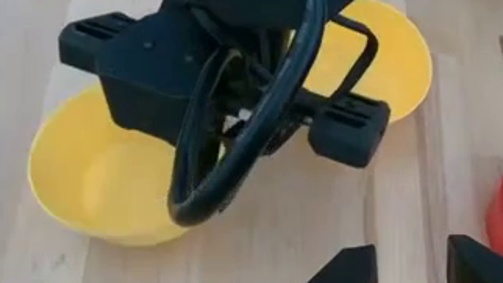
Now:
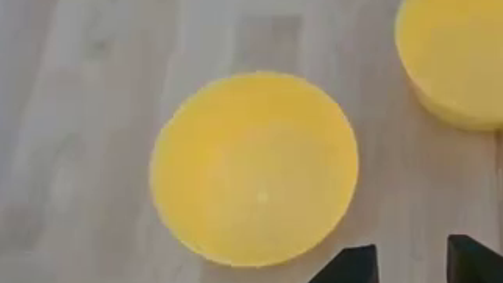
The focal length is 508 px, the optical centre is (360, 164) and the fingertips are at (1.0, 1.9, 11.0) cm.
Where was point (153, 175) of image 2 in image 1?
[32, 169]
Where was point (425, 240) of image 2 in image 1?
[300, 229]
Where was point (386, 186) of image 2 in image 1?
[266, 182]
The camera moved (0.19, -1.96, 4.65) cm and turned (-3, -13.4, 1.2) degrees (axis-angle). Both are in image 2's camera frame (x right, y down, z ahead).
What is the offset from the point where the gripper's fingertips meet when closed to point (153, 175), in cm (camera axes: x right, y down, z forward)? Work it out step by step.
Match in image 1: (32, 169)
Lens distortion: small, but the parallax is too slight for a reliable depth
Depth ≈ 29.0 cm
Right of the camera = (x - centre x) × depth / focal length = (153 - 360) × 29.0 / 508 = -11.8 cm
Down from the camera = (y - centre y) × depth / focal length = (175 - 164) × 29.0 / 508 = 0.6 cm
Offset = (right, down, depth) - fingertips = (-11.8, 0.6, 29.0) - (1.0, 1.9, 11.0) = (-12.8, -1.3, 18.0) cm
Would the fingertips close on that exact spot? no
